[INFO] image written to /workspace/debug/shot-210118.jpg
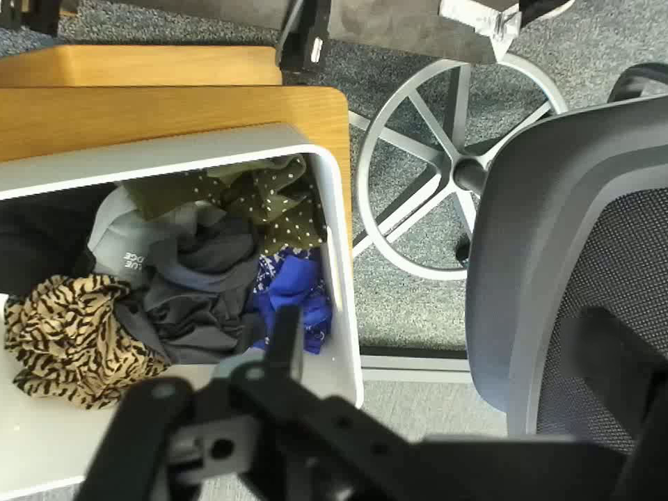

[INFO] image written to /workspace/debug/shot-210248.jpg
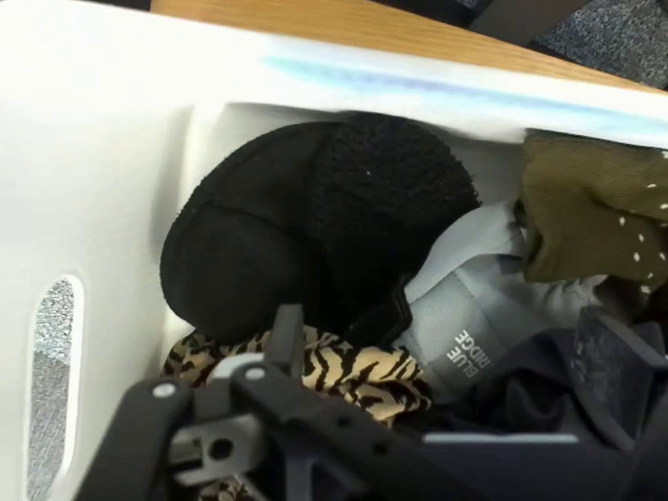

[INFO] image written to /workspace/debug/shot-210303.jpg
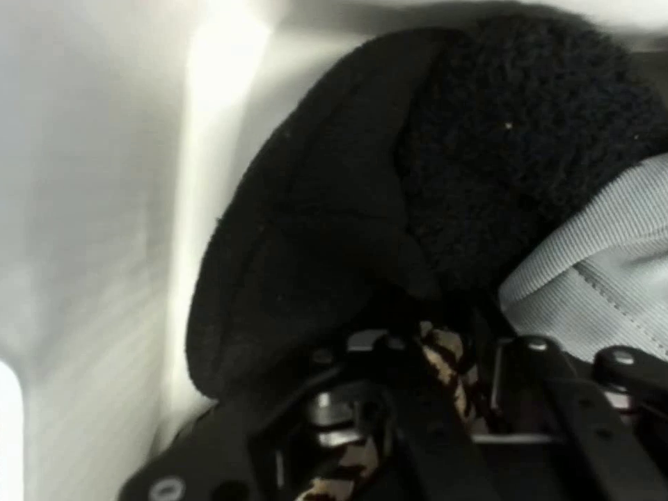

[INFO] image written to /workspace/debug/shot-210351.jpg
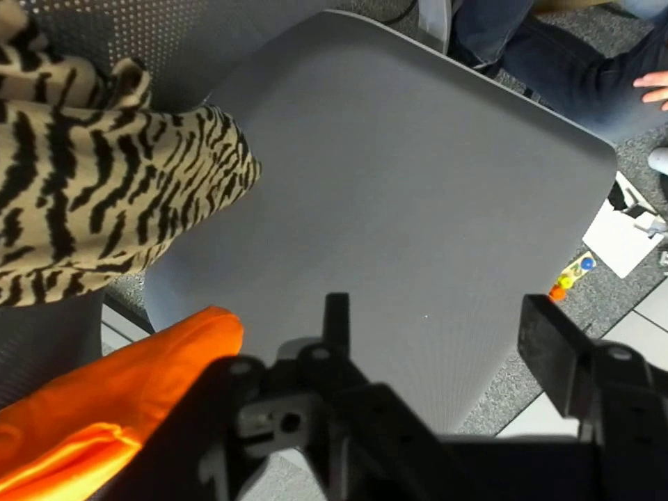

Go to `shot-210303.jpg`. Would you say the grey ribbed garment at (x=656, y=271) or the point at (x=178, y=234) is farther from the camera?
The point at (x=178, y=234).

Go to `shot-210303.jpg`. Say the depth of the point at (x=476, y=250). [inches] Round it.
Estimated at 6 inches.

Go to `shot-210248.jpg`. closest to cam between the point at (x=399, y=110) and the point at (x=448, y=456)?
The point at (x=448, y=456) is nearer the lens.

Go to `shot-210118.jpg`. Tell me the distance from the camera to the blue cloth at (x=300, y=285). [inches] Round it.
I'd say 22 inches.

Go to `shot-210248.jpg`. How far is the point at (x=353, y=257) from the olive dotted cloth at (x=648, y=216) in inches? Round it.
My estimate is 5 inches.

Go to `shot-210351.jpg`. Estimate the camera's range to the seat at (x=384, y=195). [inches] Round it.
Estimated at 24 inches.

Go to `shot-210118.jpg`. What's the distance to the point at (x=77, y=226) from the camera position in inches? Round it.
It's about 20 inches away.

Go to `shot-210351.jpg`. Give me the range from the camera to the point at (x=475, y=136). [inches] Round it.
It's about 23 inches away.

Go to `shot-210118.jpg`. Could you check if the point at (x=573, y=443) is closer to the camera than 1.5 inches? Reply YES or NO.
NO

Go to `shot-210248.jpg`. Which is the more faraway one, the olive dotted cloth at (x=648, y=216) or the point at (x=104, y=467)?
The more distant is the olive dotted cloth at (x=648, y=216).

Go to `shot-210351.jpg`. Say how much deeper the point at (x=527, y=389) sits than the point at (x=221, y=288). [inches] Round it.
Depth difference is 48 inches.

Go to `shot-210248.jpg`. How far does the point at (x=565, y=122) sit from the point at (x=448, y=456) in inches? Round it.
I get 5 inches.

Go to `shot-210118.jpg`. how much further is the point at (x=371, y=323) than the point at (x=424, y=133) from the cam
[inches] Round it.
About 10 inches.

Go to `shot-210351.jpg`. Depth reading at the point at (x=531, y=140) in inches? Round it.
It's about 24 inches away.

